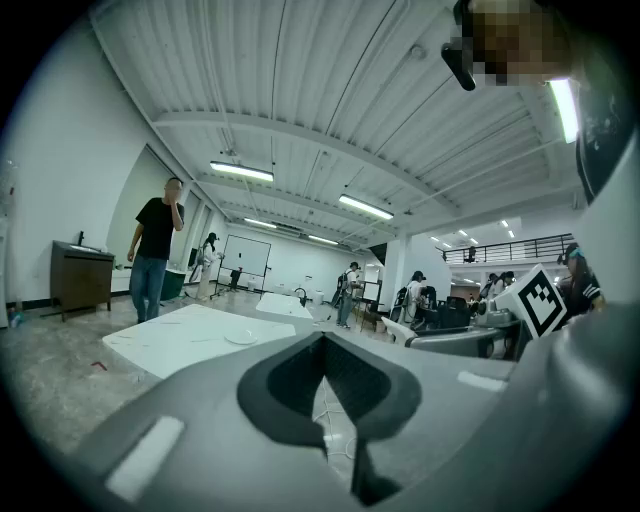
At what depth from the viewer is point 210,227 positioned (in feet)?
14.268

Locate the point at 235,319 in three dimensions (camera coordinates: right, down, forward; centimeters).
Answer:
(-52.8, 39.3, 82.1)

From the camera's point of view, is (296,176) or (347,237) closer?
(296,176)

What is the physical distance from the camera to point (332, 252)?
498.1cm

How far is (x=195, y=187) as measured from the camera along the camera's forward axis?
3110 mm

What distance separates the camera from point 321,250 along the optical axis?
4966 mm

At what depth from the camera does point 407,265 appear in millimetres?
3557

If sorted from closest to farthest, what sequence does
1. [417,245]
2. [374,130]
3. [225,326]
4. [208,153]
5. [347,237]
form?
[225,326] → [374,130] → [208,153] → [417,245] → [347,237]

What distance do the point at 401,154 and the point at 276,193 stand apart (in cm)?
269.6

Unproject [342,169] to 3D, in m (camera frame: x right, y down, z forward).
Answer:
(0.357, -1.449, 2.307)

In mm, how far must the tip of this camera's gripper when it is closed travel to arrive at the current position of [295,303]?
2954

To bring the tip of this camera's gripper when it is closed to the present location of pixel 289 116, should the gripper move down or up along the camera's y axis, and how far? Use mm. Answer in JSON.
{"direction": "up", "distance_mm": 1777}

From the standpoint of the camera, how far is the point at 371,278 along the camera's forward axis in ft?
16.343

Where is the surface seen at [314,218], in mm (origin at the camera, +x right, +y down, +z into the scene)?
(-206, -1181, 4645)

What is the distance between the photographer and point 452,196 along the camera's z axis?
2133mm

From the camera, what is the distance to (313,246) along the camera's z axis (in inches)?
195.54

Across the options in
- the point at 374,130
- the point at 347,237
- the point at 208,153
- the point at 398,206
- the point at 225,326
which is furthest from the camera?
the point at 347,237

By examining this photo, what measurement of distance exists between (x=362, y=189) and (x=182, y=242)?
4.676m

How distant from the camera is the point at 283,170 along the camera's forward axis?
257.1 centimetres

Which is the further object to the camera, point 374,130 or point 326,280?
point 326,280

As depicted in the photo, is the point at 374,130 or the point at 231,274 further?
the point at 231,274

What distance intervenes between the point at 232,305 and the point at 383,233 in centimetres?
467.1

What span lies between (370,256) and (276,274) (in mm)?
3289

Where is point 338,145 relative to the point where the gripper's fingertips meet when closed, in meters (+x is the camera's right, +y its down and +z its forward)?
(0.216, -1.481, 1.576)

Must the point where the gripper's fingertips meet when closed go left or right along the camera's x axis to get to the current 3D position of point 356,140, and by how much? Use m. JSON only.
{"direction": "right", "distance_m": 0.456}

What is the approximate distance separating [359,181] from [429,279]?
381.5cm

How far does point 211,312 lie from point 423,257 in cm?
504.1
